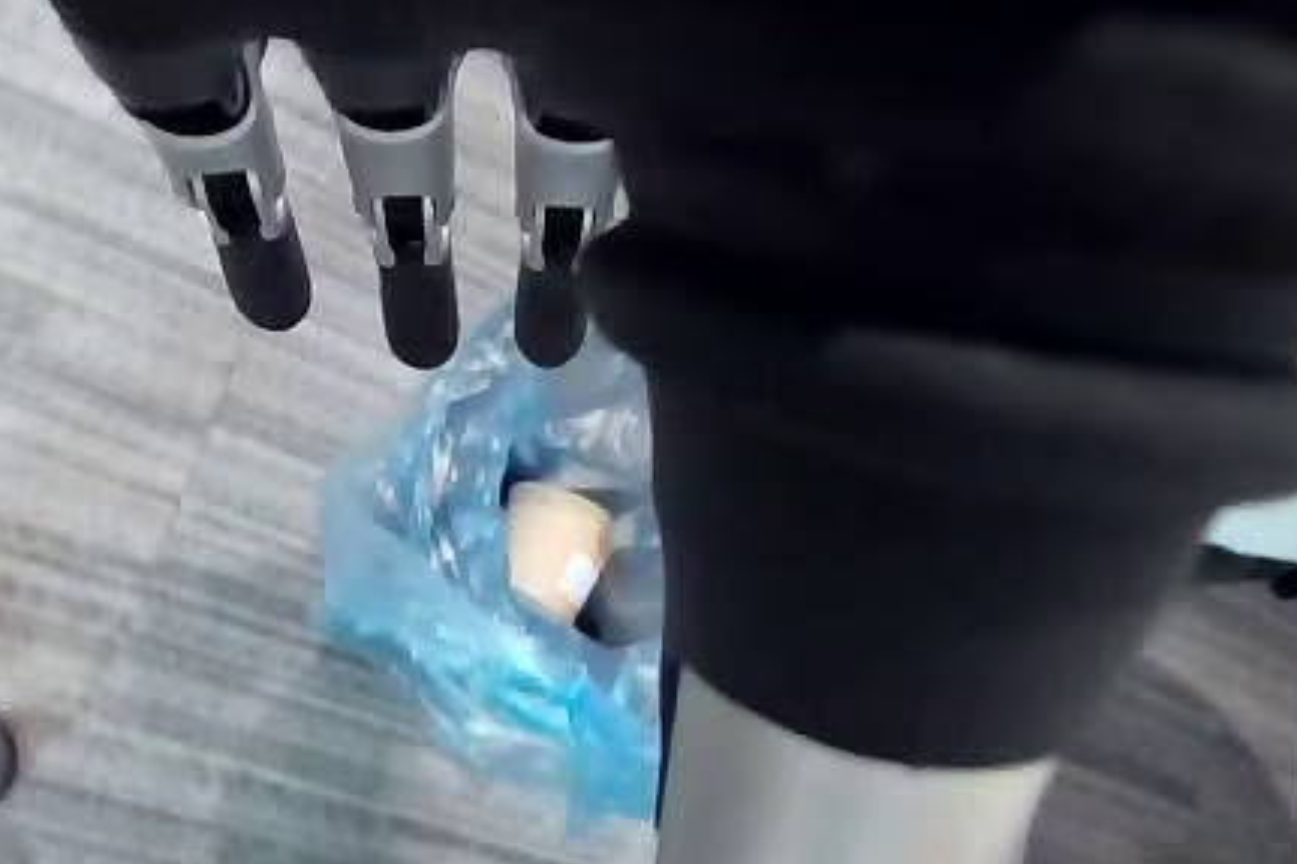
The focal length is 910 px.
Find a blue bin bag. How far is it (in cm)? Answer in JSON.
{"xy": [543, 705], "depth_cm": 35.6}
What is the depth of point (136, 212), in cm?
57.6
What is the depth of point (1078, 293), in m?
0.053
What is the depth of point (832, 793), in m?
0.078
